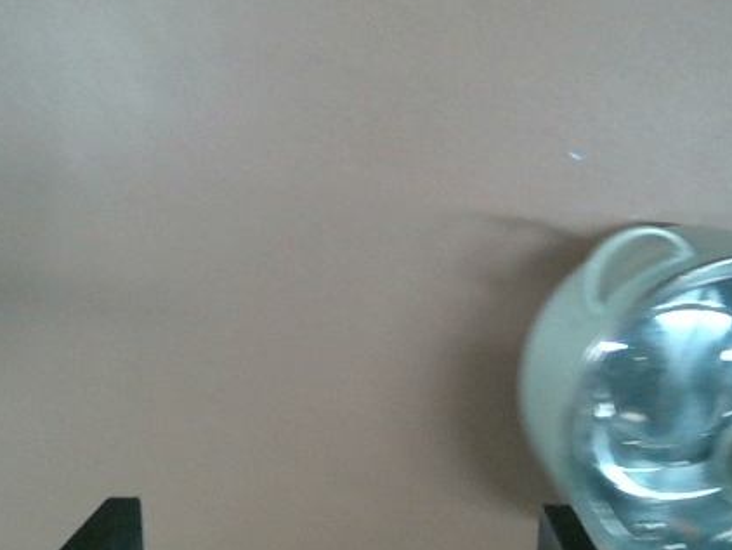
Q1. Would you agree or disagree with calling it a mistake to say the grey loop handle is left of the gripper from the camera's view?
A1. Agree

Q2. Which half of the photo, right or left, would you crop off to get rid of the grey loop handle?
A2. Right

